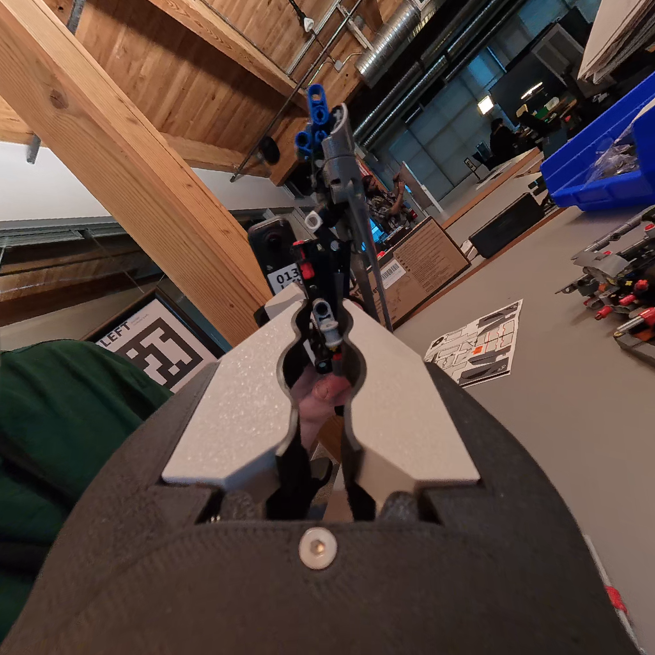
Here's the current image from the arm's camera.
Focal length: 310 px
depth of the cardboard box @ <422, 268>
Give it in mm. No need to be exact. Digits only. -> 722
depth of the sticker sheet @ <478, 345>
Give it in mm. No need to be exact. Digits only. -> 404
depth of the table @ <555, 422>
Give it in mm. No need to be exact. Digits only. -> 230
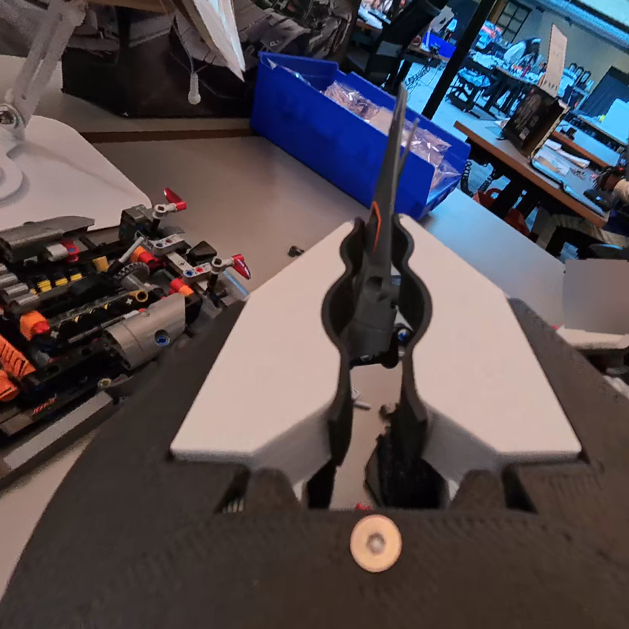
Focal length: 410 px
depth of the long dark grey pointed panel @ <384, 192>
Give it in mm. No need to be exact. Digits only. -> 131
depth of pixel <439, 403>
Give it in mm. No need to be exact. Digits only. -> 71
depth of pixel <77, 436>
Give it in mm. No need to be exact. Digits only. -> 235
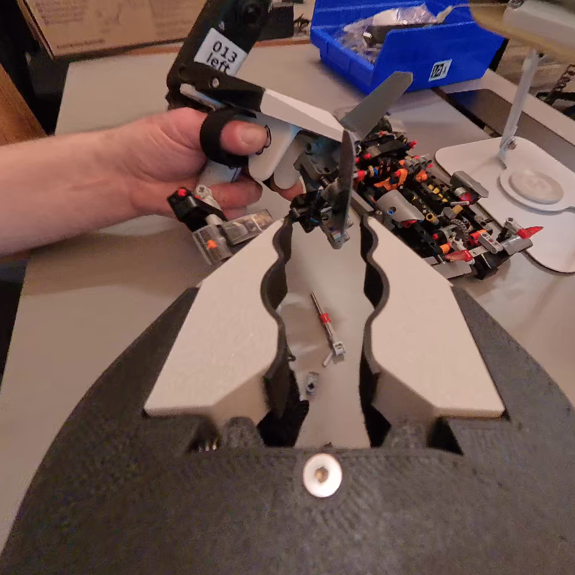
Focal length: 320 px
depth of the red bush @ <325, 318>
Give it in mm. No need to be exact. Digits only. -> 270
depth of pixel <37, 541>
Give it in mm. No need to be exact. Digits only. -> 55
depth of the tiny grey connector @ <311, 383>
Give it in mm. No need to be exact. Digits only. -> 244
